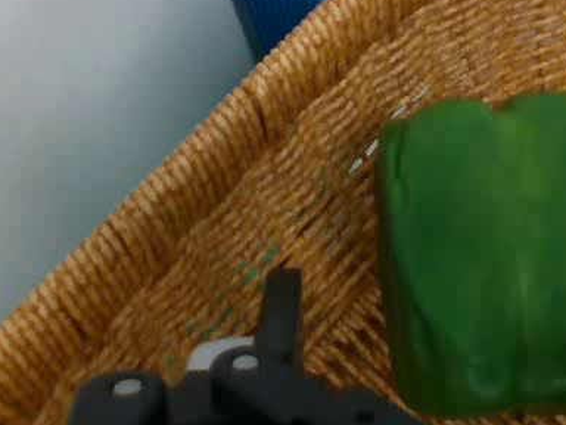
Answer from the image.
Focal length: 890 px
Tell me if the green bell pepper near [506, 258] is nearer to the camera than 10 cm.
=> No
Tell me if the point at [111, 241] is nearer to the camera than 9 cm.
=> No
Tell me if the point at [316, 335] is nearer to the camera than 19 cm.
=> No
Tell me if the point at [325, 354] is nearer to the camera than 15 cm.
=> No
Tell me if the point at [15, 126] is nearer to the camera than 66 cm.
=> Yes
